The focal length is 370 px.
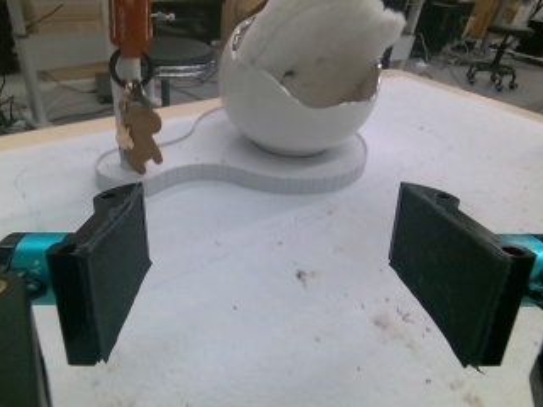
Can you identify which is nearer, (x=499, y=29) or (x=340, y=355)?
(x=340, y=355)

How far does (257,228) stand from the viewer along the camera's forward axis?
25.9 cm

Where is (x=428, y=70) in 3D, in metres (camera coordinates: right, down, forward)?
(1.338, -1.145, 3.277)

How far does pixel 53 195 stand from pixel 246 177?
0.482ft

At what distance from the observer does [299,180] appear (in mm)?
300

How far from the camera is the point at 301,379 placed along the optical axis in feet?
0.562

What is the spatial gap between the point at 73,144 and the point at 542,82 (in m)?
4.238

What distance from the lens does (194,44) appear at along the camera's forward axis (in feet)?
3.689

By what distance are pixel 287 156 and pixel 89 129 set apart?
20.1 cm

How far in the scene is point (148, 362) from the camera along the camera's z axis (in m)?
0.164

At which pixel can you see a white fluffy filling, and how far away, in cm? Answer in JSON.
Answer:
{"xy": [319, 39], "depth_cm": 27.1}

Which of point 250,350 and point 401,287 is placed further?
point 401,287

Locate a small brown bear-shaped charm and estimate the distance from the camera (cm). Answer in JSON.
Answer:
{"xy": [139, 141], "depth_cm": 25.9}

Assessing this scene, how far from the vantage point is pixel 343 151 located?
354mm

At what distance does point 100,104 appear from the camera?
189.7 centimetres

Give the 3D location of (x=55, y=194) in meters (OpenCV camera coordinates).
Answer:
(-0.159, -0.007, 0.256)

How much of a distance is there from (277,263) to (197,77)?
3.334ft

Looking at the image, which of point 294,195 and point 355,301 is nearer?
point 355,301

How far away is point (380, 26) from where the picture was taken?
276 mm
